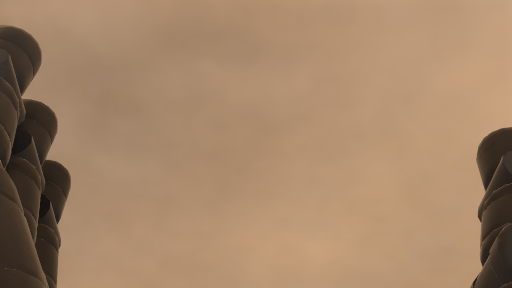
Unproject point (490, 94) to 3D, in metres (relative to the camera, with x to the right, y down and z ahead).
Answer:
(0.128, -0.027, 0.233)

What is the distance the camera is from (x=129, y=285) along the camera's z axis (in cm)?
31.7

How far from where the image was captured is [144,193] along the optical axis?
0.271m

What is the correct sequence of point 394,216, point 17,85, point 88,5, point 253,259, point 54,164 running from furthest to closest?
1. point 253,259
2. point 394,216
3. point 88,5
4. point 54,164
5. point 17,85

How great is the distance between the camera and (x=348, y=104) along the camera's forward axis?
0.776 ft

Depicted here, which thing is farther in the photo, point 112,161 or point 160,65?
point 112,161

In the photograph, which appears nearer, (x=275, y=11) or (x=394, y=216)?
(x=275, y=11)

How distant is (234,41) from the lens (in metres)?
0.218

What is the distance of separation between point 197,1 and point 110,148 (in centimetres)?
10.3

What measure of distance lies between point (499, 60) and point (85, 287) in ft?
1.020

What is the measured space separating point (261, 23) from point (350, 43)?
4.7cm

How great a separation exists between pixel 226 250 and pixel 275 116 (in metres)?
0.111

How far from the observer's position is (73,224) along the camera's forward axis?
285 millimetres

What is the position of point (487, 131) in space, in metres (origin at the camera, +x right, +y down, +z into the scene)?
(0.133, -0.007, 0.245)

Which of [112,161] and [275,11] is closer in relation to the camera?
[275,11]

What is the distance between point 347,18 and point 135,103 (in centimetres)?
12.2

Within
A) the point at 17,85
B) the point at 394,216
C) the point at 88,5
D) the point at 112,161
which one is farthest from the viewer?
the point at 394,216

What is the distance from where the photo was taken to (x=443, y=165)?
258mm

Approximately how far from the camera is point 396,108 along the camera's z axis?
0.238 meters

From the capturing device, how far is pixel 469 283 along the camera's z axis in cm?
31.4

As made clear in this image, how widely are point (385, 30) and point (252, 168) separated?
0.356 ft

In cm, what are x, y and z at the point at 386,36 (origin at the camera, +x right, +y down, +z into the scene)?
(6.6, -5.4, 21.6)

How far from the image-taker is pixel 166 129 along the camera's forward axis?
0.246 metres
